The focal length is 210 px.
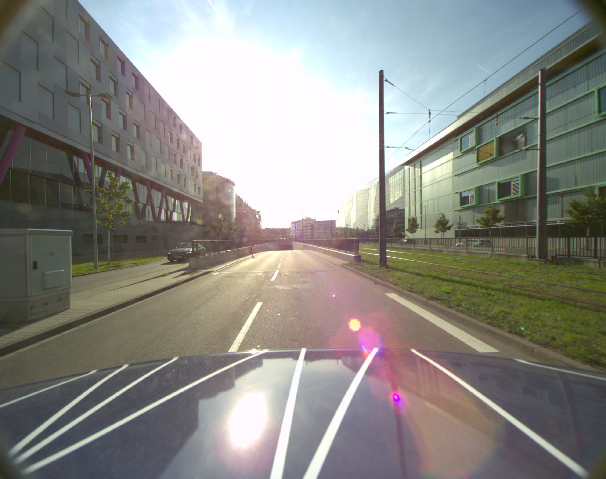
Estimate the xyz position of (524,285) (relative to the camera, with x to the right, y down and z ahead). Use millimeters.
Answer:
(6748, 1344, 6534)

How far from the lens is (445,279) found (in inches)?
294

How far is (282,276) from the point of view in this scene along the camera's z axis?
9.87 meters

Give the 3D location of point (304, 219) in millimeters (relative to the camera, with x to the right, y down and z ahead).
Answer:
(170, -6415, 60820)

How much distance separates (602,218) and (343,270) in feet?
93.6

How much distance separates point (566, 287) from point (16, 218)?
34.1 meters

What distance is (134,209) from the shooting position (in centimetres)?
3373

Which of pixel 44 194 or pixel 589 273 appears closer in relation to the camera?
pixel 589 273

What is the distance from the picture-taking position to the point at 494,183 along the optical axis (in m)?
36.2

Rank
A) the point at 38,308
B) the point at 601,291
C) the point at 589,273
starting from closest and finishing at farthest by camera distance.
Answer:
the point at 38,308 → the point at 601,291 → the point at 589,273

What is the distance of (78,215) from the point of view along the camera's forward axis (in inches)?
908

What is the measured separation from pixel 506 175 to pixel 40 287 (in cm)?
4945

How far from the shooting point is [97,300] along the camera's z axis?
605 centimetres

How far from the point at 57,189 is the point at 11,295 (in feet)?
91.0

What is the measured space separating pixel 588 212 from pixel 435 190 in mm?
30675

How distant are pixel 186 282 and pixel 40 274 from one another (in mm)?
4670

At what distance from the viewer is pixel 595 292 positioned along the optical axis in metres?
5.57

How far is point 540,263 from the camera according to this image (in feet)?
34.5

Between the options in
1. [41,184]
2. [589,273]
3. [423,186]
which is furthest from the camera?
[423,186]

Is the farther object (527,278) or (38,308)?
(527,278)

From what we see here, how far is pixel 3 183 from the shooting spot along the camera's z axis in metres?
17.2

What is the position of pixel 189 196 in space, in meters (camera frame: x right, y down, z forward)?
(-26.48, -10.50, 49.05)

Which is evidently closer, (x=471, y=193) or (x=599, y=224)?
(x=599, y=224)
